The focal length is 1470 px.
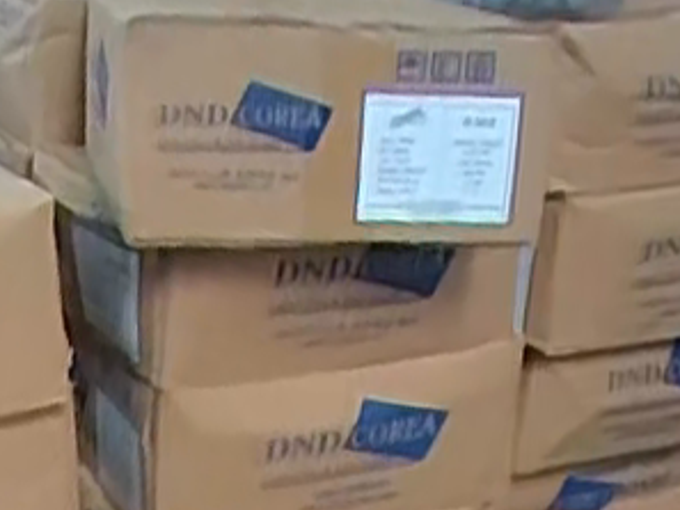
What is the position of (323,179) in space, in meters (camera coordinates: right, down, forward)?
(-0.010, -0.046, 0.915)

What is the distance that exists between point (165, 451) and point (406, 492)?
212mm

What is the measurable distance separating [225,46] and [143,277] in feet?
0.55

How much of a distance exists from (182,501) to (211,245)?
20.6 centimetres

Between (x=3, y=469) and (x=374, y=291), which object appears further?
(x=374, y=291)

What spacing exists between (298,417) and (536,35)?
1.022 feet

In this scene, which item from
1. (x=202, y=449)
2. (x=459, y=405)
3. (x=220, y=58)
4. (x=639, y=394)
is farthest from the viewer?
(x=639, y=394)

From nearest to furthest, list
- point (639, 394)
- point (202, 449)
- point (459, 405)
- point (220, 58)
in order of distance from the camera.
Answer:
point (220, 58)
point (202, 449)
point (459, 405)
point (639, 394)

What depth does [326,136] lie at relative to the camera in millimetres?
902

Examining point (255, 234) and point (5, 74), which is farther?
point (5, 74)

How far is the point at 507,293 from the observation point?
1083 millimetres

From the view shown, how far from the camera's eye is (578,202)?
1.13 metres

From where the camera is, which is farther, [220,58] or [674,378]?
[674,378]

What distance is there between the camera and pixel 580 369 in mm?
1229

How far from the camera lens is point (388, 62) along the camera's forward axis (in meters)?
0.93

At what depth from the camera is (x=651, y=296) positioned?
4.045ft

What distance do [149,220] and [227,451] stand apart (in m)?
0.18

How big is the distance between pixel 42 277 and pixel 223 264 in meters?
0.12

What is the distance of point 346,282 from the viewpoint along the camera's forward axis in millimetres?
1002

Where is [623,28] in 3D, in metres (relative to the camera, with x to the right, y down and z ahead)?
(0.224, -0.179, 1.213)

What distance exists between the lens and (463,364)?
1.13 metres

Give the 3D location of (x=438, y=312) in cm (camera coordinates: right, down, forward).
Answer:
(7.0, 4.1, 106.7)

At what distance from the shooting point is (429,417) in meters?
1.09
